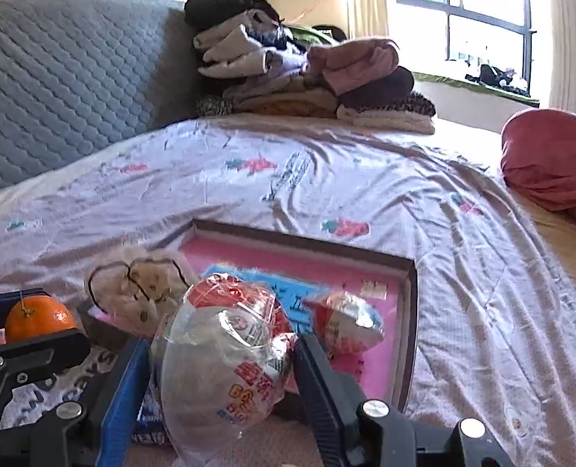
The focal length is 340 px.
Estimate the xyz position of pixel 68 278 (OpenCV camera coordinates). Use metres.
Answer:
(-0.272, 0.054, 0.364)

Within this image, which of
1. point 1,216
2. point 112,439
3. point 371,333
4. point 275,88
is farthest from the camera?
point 275,88

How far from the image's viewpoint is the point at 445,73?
2523mm

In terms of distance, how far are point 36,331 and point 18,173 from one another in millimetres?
817

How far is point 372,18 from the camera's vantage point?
218.2 cm

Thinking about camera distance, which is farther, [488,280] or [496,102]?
[496,102]

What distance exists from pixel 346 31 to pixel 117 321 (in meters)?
2.832

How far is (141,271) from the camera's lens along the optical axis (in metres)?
0.294

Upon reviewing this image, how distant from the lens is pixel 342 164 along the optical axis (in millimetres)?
748

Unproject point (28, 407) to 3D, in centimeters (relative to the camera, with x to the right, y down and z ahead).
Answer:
(-21.2, 14.7, 19.9)

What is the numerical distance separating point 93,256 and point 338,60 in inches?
45.14

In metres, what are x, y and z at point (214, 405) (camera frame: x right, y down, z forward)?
(-0.021, 0.051, 0.092)

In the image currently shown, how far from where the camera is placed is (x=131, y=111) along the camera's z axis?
3.478 feet

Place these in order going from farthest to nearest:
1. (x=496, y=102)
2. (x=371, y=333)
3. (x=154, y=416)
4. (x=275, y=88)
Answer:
(x=496, y=102) > (x=275, y=88) > (x=371, y=333) > (x=154, y=416)

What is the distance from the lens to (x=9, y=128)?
0.627 m

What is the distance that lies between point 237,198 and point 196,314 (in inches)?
19.42

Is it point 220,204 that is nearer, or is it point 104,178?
point 220,204

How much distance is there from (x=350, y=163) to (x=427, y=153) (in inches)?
10.47

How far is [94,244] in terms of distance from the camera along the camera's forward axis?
42.0 cm

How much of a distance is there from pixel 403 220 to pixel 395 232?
0.154 ft

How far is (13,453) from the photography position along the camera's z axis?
4.8cm

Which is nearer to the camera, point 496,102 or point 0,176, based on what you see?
point 0,176

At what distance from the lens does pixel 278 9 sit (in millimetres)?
2422
